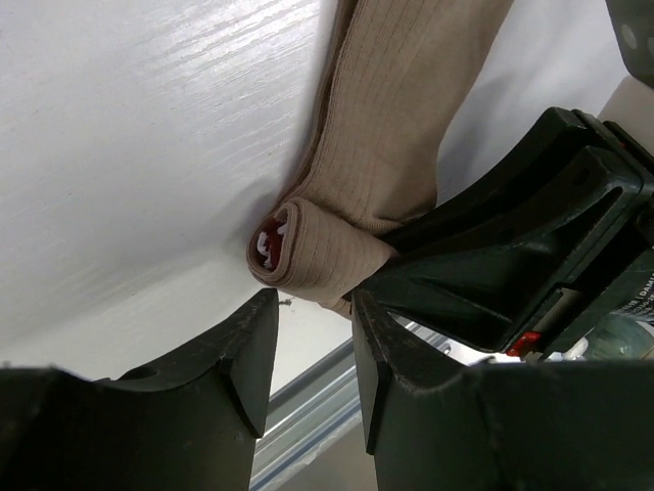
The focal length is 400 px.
- range point <39, 284> to the small tight roll @ <307, 251>: 91 millimeters
- point <533, 196> ↔ point <402, 312> distance: 80 millimeters
- direct distance point <332, 279>–point <209, 158>: 70 millimeters
